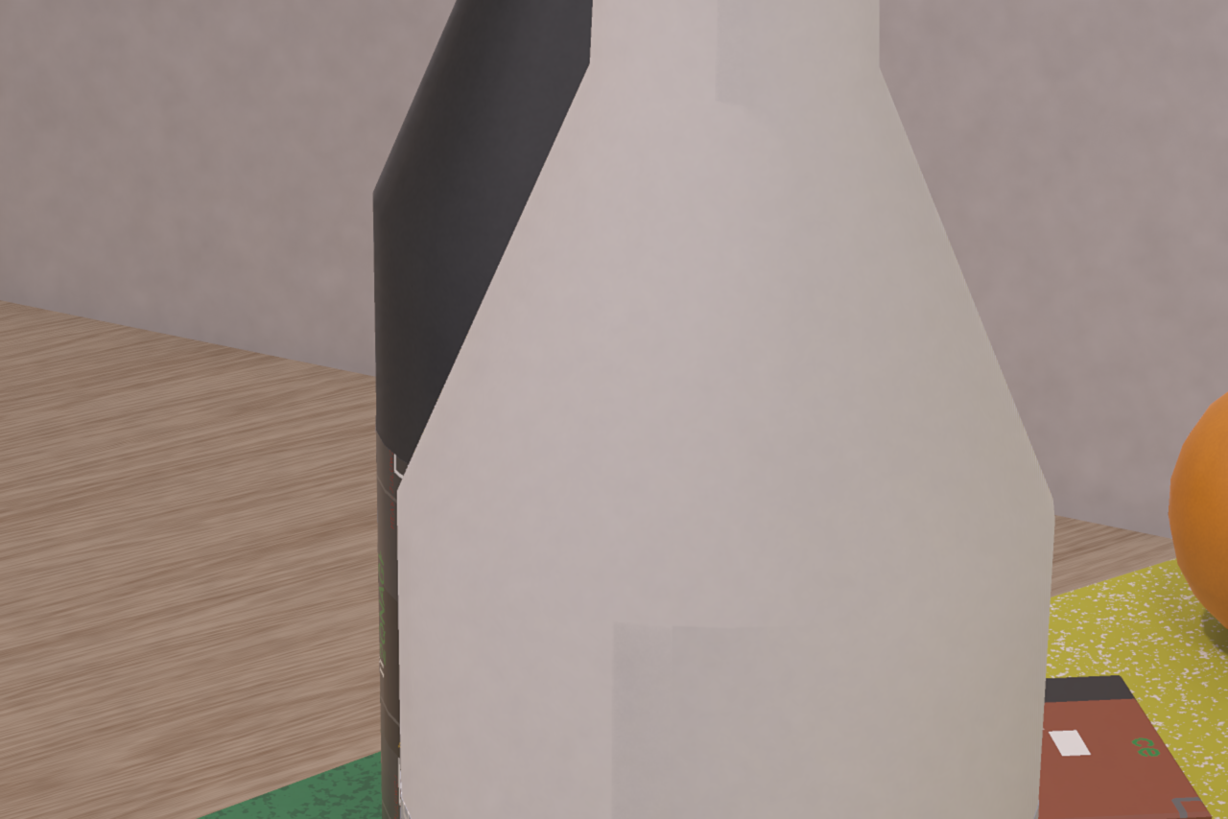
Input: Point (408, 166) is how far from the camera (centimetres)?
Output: 48.2 centimeters
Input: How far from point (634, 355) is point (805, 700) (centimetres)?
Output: 4.1 centimeters
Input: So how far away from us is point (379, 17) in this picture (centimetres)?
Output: 342.7 centimeters
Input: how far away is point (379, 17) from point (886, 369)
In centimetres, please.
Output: 311.5 centimeters
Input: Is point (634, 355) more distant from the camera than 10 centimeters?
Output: yes
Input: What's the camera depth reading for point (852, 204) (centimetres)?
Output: 35.1 centimeters
